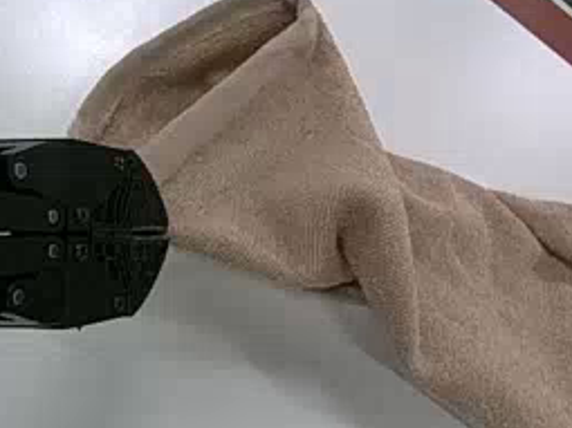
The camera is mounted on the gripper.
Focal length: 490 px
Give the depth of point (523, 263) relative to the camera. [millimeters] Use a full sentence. Point (523, 263) is at a depth of 335mm.
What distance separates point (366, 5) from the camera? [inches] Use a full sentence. From the lens, point (366, 5) is about 16.3in away.
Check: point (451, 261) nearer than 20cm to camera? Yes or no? no
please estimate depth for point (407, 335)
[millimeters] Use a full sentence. The depth of point (407, 335) is 266mm.
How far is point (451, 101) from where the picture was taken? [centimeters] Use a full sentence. In camera coordinates, point (451, 101) has a depth of 40.1cm.
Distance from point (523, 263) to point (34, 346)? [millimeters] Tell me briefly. Straight-line distance, point (34, 346) to point (523, 263): 305mm.
